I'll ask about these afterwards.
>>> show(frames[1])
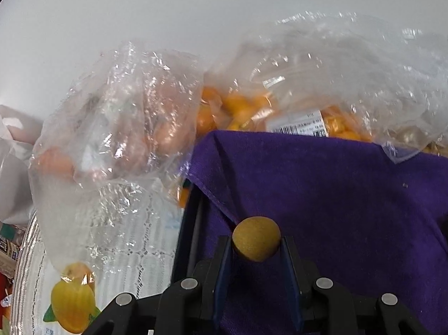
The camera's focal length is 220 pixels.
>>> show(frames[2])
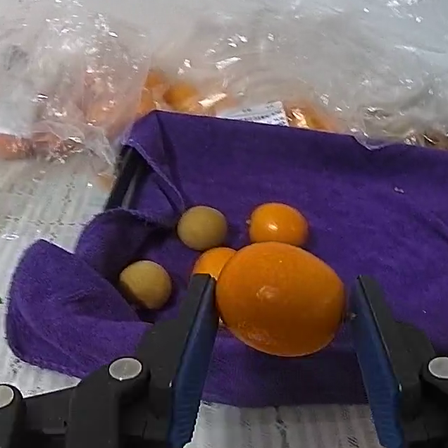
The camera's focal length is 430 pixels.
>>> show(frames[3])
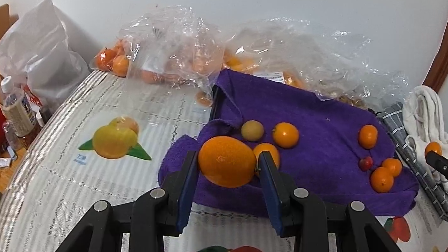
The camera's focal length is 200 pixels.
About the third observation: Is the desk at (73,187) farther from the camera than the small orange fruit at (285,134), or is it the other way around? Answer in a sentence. Of the desk at (73,187) and the small orange fruit at (285,134), the one with the larger depth is the small orange fruit.
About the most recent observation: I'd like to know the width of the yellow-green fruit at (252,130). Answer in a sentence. In reality, the yellow-green fruit at (252,130) is 2.9 cm wide.
